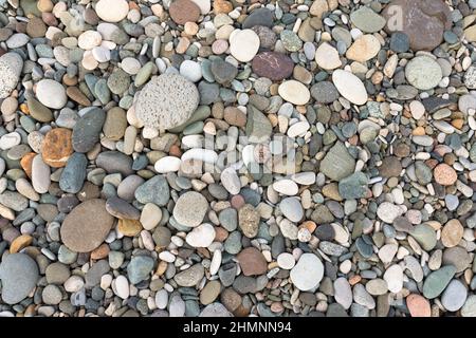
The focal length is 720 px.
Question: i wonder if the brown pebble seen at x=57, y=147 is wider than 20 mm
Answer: Yes.

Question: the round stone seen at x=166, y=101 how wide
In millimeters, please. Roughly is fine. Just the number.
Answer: 82

